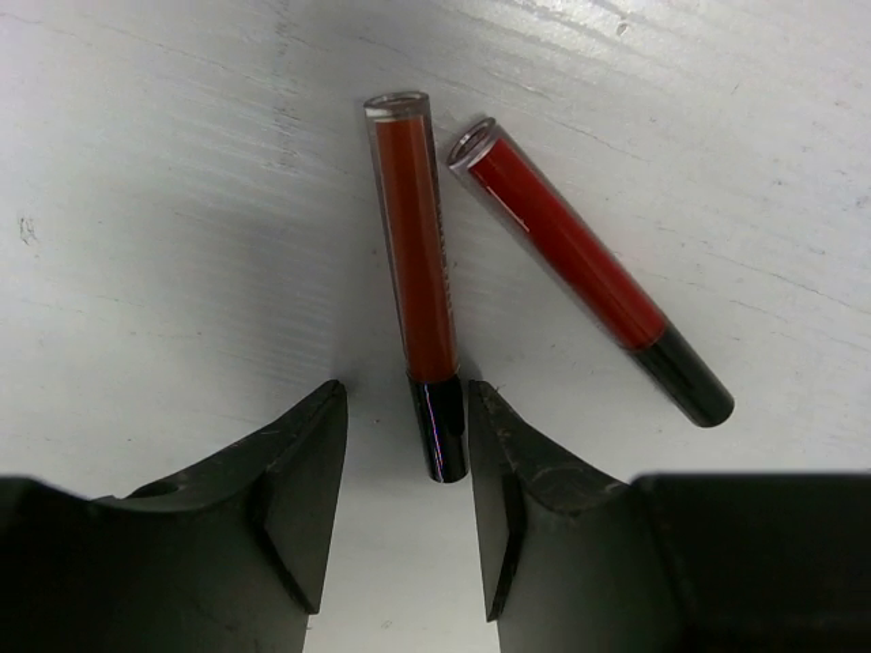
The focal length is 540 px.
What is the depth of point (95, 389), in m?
0.147
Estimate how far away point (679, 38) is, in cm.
10.4
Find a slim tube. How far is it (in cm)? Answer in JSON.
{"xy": [487, 162], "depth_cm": 10.9}
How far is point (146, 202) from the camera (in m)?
0.118
